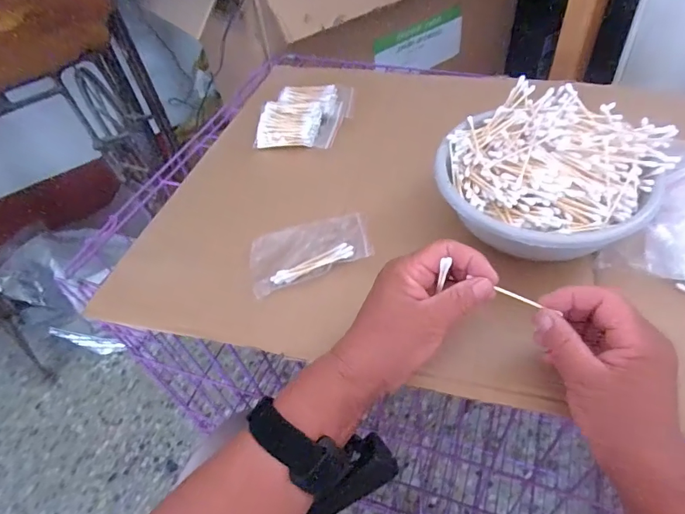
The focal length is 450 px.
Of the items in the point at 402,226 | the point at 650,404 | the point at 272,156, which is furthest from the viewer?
the point at 402,226

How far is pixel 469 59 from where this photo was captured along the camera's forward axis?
128.8 cm

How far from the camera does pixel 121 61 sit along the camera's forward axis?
1.037 m

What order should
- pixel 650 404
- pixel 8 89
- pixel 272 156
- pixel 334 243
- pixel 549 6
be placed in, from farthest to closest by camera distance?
1. pixel 549 6
2. pixel 8 89
3. pixel 272 156
4. pixel 334 243
5. pixel 650 404

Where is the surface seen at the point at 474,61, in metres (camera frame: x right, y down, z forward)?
(0.388, -0.569, 1.293)

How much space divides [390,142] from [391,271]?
40.5cm

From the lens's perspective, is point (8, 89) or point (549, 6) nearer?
point (8, 89)

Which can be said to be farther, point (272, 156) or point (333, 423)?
point (272, 156)

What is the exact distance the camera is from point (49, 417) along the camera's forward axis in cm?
98.7

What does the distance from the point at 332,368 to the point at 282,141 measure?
13.49 inches

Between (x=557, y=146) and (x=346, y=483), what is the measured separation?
326 mm

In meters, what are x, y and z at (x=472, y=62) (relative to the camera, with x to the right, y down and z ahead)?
(0.384, -0.568, 1.297)

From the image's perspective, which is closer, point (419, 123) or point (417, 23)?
point (419, 123)

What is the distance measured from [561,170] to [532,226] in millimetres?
57

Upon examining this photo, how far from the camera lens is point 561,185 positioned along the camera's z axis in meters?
0.365

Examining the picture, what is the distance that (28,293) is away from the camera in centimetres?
107.4

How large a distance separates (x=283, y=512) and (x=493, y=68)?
4.360 ft

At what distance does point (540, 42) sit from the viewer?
1247 millimetres

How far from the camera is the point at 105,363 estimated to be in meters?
1.068

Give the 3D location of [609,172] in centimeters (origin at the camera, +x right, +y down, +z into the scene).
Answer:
(22.8, -7.2, 36.7)

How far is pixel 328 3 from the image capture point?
2.674 ft

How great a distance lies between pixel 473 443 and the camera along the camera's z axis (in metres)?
0.841

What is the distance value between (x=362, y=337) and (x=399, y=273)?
0.170ft
